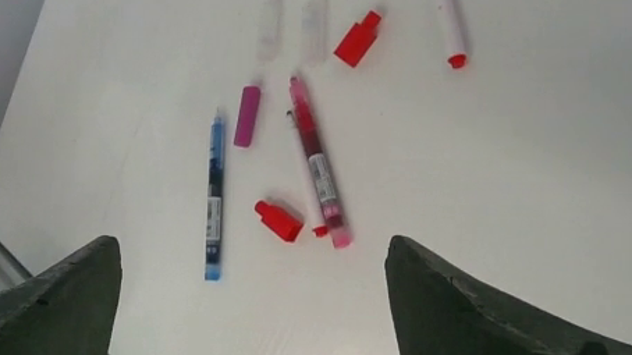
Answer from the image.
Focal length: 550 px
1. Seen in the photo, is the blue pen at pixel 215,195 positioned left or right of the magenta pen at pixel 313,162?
Left.
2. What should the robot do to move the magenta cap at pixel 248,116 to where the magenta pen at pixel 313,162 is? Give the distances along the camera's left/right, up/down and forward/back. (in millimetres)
Right: 41 millimeters, down: 33 millimeters, back: 40 millimeters.
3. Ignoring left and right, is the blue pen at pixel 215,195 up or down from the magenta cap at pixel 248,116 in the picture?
Down.
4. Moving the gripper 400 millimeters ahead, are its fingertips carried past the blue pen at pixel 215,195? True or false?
True.
